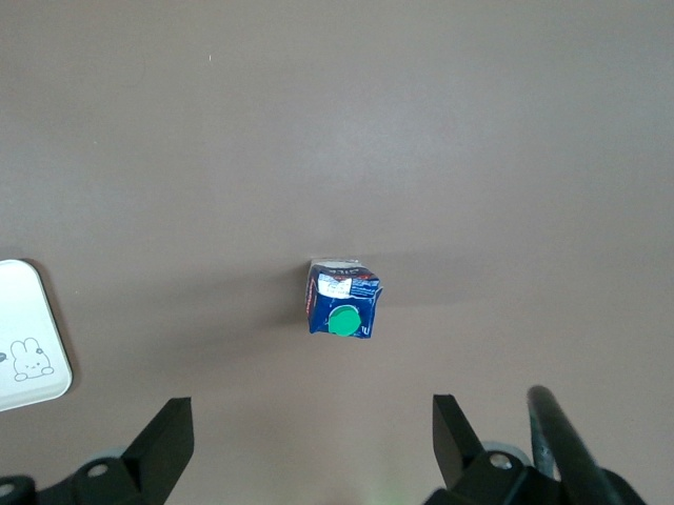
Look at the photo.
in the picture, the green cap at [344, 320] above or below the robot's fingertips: above
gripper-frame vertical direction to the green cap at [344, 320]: down
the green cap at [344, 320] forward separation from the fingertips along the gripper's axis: 25 centimeters
